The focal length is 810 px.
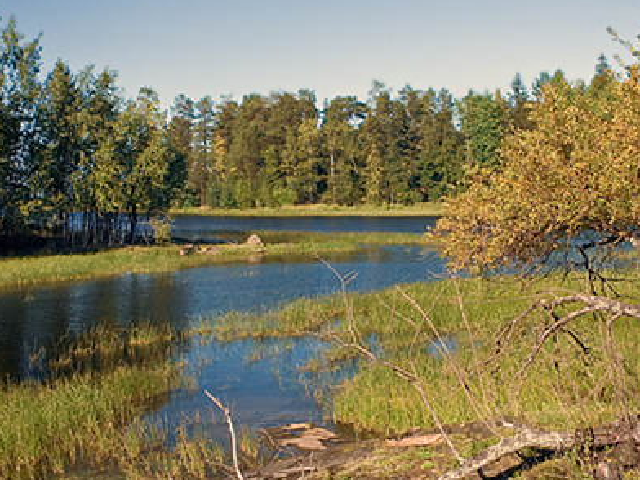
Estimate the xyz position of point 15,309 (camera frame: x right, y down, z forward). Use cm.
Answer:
(-1023, 232, 2878)

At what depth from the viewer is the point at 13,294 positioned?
32436mm

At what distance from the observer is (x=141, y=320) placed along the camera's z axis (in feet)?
86.5

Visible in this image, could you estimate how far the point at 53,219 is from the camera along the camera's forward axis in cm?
4909

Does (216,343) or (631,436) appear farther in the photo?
(216,343)

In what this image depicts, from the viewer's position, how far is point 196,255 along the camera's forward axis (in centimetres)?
4715

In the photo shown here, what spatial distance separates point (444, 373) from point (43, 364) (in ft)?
33.0

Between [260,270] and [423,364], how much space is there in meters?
24.5

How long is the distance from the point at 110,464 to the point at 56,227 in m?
44.9

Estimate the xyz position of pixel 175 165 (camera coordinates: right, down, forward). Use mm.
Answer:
(-9664, -5093, 56143)

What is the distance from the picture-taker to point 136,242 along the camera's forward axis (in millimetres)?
52828

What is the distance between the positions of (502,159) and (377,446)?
4564 millimetres

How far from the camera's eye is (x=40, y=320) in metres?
26.5

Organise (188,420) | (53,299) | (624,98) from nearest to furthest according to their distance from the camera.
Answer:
(624,98)
(188,420)
(53,299)

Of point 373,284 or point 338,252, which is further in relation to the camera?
point 338,252

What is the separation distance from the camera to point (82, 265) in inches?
1579

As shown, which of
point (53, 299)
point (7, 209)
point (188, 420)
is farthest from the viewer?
point (7, 209)

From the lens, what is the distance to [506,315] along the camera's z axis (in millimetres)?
20656

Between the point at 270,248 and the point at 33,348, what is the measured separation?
28930mm

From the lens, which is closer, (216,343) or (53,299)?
(216,343)

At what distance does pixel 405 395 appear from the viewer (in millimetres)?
14483

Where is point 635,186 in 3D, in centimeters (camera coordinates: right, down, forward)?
(396, -66, 979)

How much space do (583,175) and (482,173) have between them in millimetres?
1722
